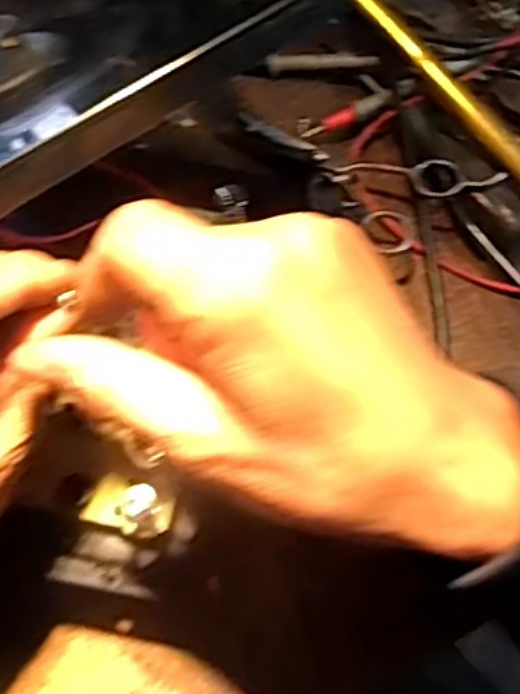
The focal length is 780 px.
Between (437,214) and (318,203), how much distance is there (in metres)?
0.066

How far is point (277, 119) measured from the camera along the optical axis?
43.5 centimetres

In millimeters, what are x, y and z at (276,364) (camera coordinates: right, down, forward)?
(5, 4, 205)

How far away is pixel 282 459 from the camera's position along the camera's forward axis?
0.215m

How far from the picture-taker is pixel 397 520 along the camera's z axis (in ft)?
0.708

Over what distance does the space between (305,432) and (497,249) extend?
0.223 m

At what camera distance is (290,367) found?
20.5 cm

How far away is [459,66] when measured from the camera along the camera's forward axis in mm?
433

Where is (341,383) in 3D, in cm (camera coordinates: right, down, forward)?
(2.3, 0.9, 20.9)

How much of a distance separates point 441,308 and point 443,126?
11.8 centimetres

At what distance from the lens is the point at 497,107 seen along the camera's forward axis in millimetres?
429

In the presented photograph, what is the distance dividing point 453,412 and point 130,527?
0.157 meters

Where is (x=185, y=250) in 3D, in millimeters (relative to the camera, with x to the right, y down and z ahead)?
(-19, -27, 216)

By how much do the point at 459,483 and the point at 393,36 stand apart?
28.6 cm

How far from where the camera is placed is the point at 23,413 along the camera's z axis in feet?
0.846

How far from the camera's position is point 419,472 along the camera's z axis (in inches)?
8.42

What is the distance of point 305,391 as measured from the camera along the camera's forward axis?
207 mm
